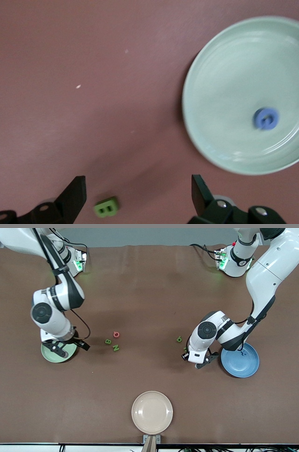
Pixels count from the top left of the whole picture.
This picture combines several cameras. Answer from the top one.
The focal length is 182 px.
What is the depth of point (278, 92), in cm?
24.8
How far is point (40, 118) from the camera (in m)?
0.255
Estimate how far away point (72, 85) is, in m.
0.249
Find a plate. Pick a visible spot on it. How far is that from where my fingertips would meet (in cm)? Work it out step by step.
Where the fingertips would meet: pixel (138, 178), depth ~ 16.4 cm
Plate: pixel (210, 83), depth ~ 24.5 cm
Ahead = object depth - fingertip depth = 24.5 - 16.4 = 8.1 cm
Right of the fingertips ~ 9.2 cm
Down from the fingertips ~ -9.9 cm
Distance = sqrt(ahead**2 + right**2 + down**2) = sqrt(8.1**2 + 9.2**2 + (-9.9)**2) = 15.8 cm
